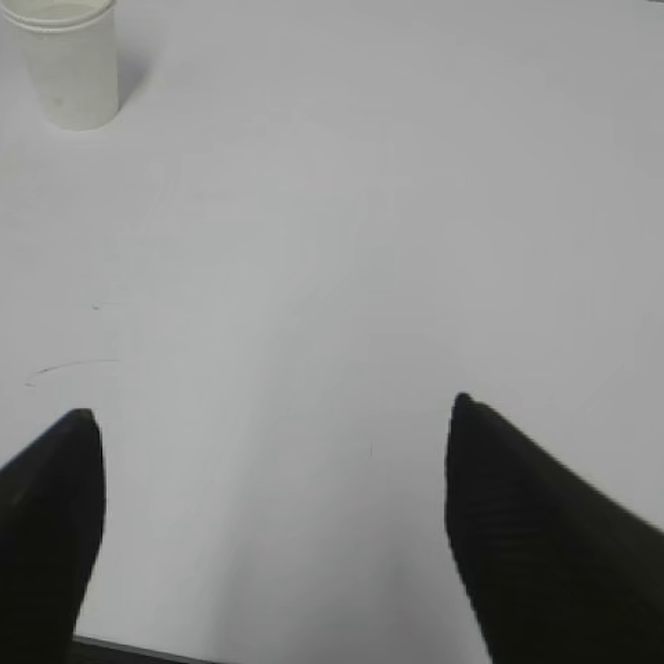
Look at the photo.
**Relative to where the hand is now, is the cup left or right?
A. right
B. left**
B

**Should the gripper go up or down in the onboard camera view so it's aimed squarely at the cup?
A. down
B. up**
B

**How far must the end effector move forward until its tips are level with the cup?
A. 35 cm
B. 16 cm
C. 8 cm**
A

